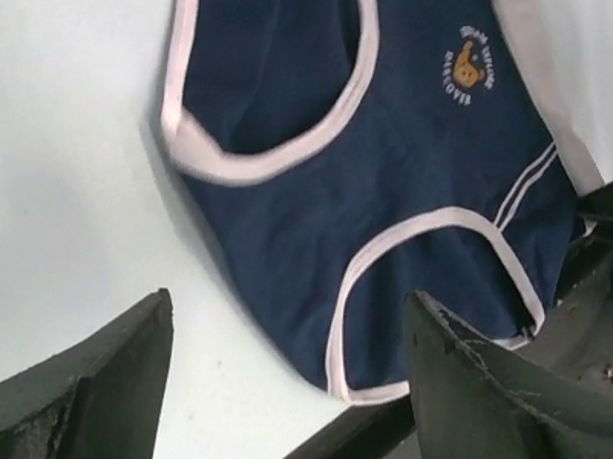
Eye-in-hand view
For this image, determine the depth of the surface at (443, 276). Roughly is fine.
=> About 312 millimeters
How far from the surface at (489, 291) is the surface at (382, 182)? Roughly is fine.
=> About 103 millimeters
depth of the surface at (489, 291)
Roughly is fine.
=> About 334 millimeters
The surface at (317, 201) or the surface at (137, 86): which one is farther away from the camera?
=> The surface at (317, 201)
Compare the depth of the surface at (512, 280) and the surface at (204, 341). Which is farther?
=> The surface at (512, 280)
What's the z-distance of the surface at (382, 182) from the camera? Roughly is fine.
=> About 278 millimeters
